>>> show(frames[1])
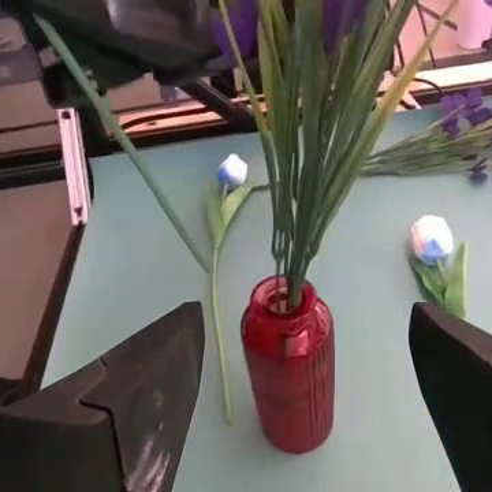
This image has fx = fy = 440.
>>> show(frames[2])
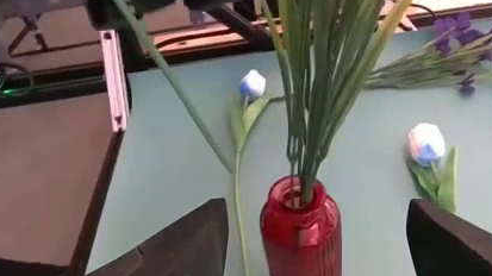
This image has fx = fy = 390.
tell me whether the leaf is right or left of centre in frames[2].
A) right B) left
A)
